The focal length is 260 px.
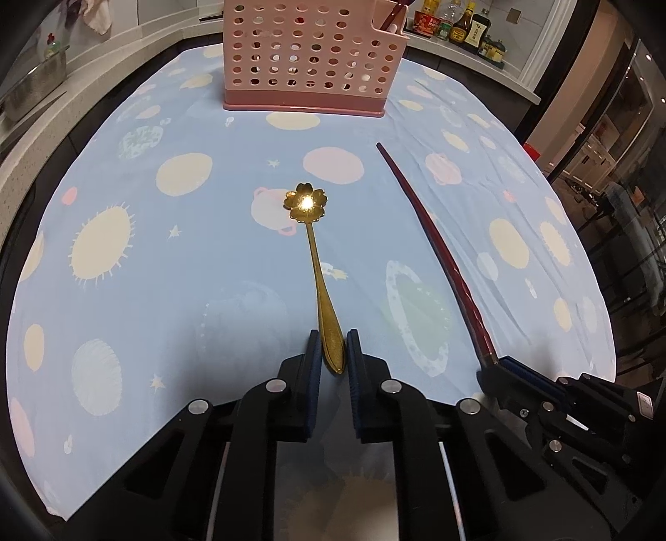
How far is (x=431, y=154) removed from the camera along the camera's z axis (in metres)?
0.231

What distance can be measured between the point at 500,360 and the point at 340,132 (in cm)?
23.0

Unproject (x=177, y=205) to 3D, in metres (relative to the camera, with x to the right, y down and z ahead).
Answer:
(-0.109, -0.045, 0.152)

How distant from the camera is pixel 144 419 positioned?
8.8cm

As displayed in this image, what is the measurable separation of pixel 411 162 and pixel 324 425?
219mm

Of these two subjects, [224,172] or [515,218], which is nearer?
[224,172]

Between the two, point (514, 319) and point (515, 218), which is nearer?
point (514, 319)

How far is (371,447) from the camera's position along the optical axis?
105 millimetres

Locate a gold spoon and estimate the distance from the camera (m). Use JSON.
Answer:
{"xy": [316, 258], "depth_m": 0.151}

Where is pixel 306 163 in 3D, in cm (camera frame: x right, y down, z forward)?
(-2.2, -8.4, 18.9)

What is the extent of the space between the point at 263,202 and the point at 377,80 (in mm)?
187

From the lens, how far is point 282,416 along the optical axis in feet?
0.224

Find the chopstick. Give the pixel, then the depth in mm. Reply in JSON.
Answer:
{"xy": [436, 244], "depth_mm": 171}

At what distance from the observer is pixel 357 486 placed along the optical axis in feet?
0.305

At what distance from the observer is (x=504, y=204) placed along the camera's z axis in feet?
0.723

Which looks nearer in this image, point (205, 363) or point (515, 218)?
point (205, 363)

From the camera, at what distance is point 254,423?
0.060 metres

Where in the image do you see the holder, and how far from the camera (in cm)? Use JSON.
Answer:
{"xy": [308, 58], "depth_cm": 18.1}

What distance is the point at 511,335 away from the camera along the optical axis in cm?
14.9

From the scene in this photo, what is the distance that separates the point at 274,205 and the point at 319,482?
0.166m
